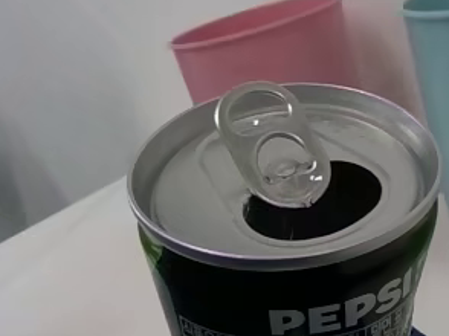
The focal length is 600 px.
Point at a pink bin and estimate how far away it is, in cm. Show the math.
Pixel: (313, 35)
Edge pixels: (176, 57), (347, 39)
Size in pixels = √((347 - 176)² + (57 - 39)²) = 172 px
True size ≈ 14.9 cm
Distance = focal length × true size / size in pixels = 600 × 14.9 / 172 = 52.0 cm
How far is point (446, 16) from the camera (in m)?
0.333
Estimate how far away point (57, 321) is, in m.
0.610
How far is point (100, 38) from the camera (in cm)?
95.1
